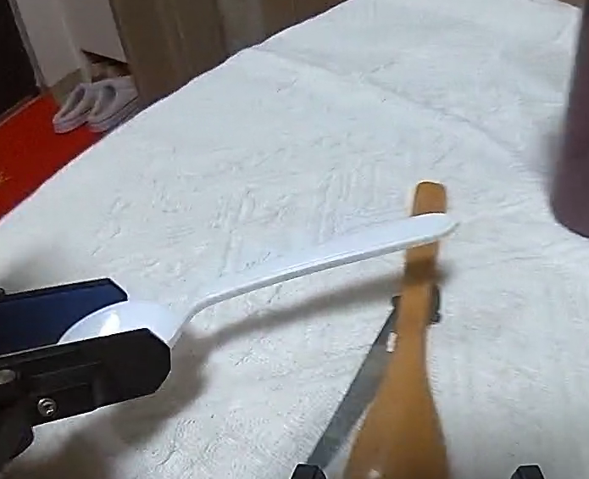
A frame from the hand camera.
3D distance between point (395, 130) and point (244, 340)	12.9 cm
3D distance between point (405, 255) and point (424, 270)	1.0 cm
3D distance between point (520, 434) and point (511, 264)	6.7 cm
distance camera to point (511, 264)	17.7 cm
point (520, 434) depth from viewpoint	13.2 cm
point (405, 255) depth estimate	18.6 cm
